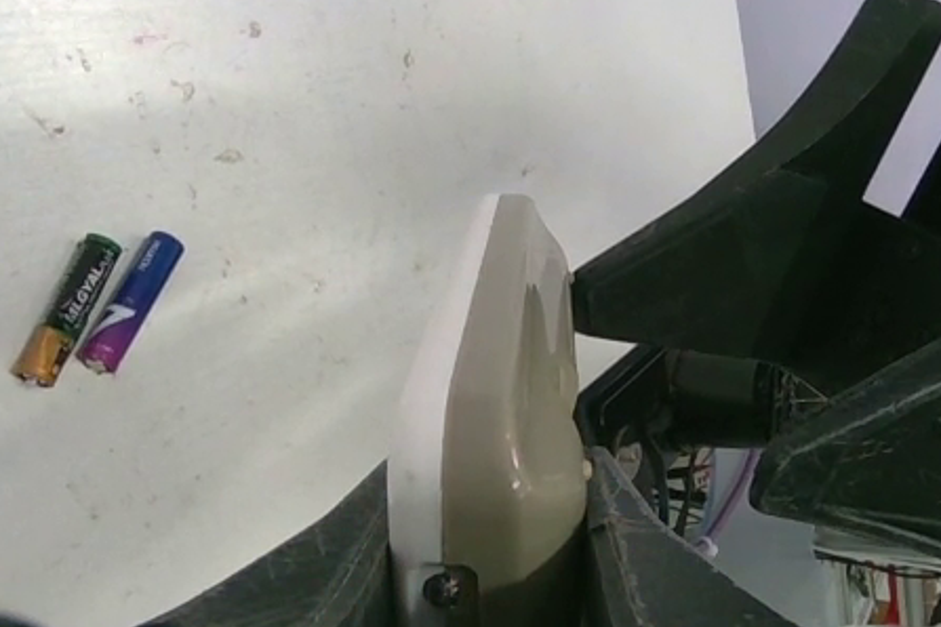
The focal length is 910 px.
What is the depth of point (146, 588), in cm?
26.3
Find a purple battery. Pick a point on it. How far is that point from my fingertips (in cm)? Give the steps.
Where the fingertips would meet: at (506, 462), depth ≈ 14.9 cm
Purple battery: at (118, 325), depth ≈ 24.7 cm
Forward = object depth - fingertip depth = 24.7 - 14.9 = 9.8 cm
Right of the fingertips ≈ -10.9 cm
Down from the fingertips ≈ -2.6 cm
Distance = √(forward² + right² + down²) = √(9.8² + (-10.9)² + (-2.6)²) = 14.9 cm
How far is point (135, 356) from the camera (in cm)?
26.1
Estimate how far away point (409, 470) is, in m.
0.10
